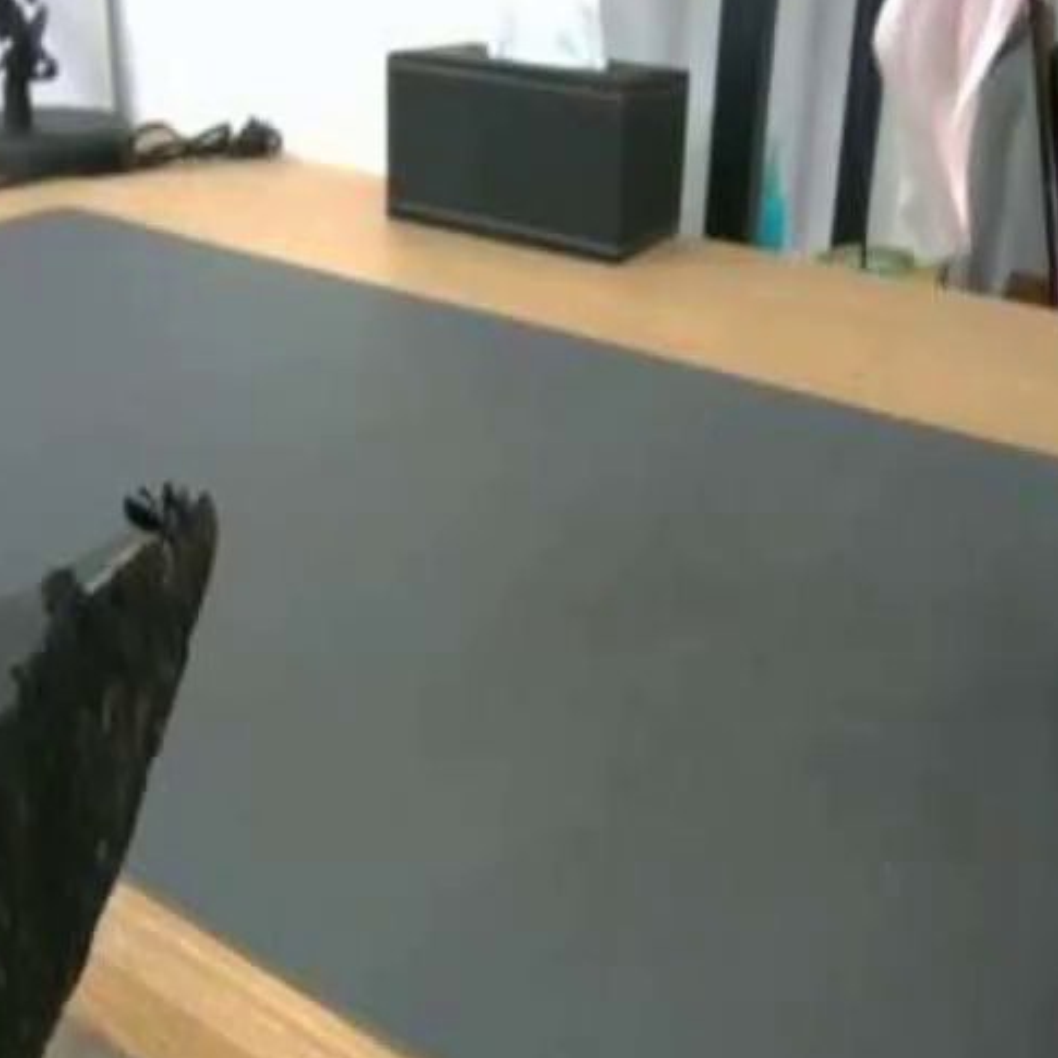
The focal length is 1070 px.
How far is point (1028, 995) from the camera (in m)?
0.253
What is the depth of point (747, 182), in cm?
96.9
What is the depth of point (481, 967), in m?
0.256
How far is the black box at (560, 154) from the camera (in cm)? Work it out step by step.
Real size ≈ 22.3 cm
Edges: (389, 135), (681, 168)
Apparent size = √((681 − 389)² + (168 − 135)²) = 294 px
Distance = focal length × real size / apparent size = 1070 × 22.3 / 294 = 81.2 cm
